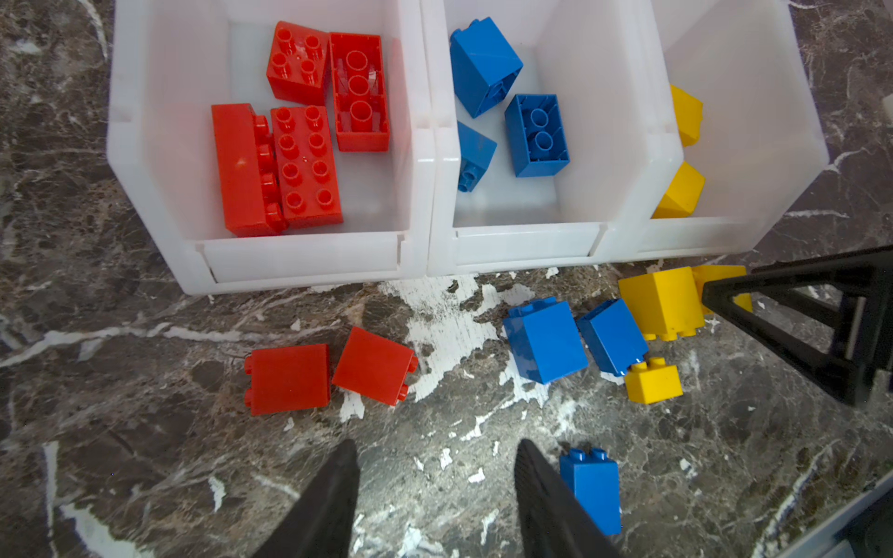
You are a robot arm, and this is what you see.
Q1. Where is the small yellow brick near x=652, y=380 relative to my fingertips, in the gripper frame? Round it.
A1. 0.15 metres to the right, 0.07 metres down and 0.10 metres forward.

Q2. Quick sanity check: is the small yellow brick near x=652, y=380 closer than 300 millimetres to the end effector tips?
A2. Yes.

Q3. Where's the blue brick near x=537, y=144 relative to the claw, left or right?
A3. Right.

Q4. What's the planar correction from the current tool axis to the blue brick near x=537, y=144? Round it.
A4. 0.08 metres to the right and 0.07 metres up.

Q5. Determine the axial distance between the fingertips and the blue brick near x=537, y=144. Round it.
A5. 0.18 metres.

